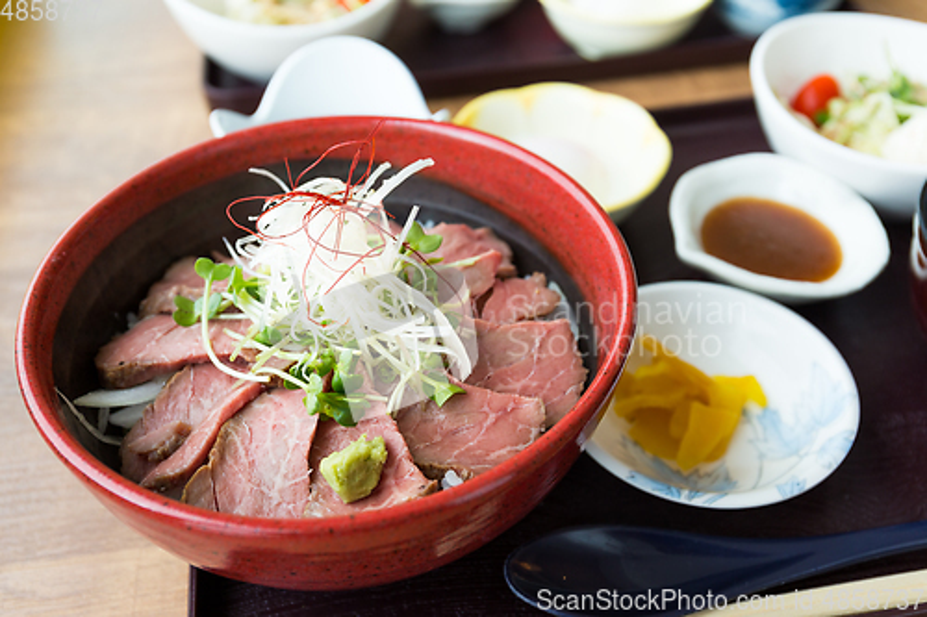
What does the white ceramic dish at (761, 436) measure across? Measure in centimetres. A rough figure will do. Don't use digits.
Eight centimetres
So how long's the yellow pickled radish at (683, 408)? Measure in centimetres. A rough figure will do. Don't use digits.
Five centimetres
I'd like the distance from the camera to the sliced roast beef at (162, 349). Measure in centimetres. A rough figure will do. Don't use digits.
Twenty-seven centimetres
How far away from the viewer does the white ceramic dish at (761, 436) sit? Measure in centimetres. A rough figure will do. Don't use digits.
Thirty-one centimetres
